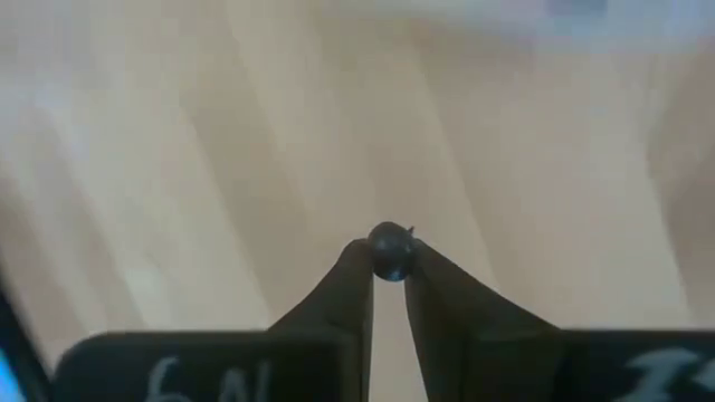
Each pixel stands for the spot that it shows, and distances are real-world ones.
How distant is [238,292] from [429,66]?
6.83 inches

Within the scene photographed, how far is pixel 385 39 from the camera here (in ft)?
0.615

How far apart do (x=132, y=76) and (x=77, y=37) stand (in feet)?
0.133

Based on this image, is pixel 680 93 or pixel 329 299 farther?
pixel 680 93

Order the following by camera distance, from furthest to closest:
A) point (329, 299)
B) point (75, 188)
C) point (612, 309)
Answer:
point (75, 188) > point (612, 309) > point (329, 299)

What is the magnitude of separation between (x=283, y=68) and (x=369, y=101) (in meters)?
0.051

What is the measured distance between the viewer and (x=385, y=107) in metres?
0.194

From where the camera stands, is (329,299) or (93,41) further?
(93,41)

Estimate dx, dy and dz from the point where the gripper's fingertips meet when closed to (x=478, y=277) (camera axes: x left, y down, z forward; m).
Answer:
(-0.057, 0.024, 0.093)

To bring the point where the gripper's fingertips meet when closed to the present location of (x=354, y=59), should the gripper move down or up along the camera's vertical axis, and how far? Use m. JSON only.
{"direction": "up", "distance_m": 0.094}

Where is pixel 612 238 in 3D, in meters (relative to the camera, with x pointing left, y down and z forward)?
(-0.134, 0.019, 0.189)

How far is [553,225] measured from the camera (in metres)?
0.192

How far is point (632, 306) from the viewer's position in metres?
0.193

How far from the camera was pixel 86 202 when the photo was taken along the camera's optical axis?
0.232 metres

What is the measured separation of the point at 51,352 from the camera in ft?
0.850

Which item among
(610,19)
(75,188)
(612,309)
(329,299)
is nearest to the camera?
(329,299)

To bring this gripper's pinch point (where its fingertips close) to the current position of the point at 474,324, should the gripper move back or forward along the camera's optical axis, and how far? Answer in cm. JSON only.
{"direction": "back", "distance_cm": 5.0}

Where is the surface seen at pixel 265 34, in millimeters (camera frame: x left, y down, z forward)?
(51, -91, 195)

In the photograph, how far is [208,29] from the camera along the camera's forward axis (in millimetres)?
199

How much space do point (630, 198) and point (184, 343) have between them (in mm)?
217

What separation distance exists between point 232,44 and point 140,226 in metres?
0.128

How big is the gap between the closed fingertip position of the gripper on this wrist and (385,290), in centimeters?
10.7

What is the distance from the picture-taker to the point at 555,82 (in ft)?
0.589

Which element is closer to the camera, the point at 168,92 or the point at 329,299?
the point at 329,299

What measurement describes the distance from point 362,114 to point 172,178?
12.2 centimetres

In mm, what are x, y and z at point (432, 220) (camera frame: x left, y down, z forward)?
(-41, 10, 201)

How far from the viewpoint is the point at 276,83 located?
19.9 cm
